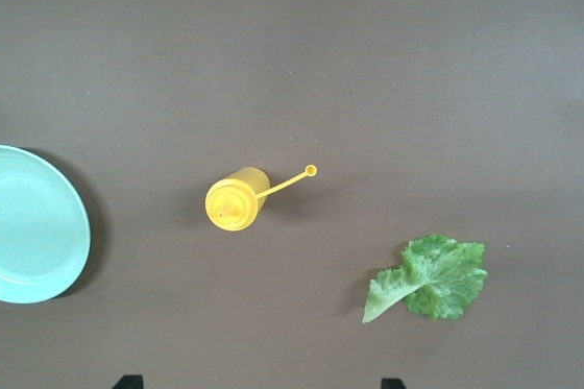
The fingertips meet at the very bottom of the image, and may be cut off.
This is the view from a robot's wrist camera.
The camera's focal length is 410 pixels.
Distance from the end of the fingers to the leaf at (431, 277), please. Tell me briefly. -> Distance is 38.0cm.
